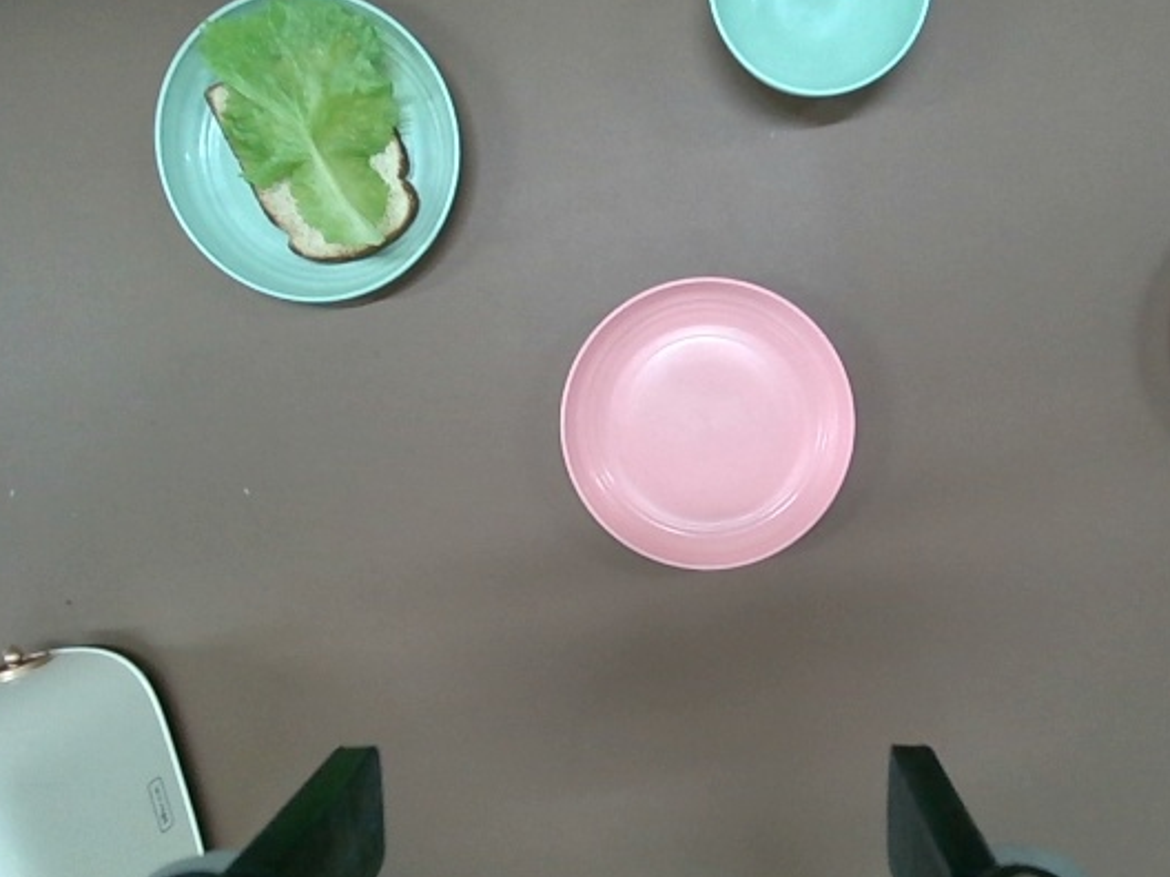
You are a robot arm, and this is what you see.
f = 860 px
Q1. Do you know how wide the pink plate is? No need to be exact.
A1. approx. 199mm

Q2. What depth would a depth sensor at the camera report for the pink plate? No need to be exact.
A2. approx. 593mm

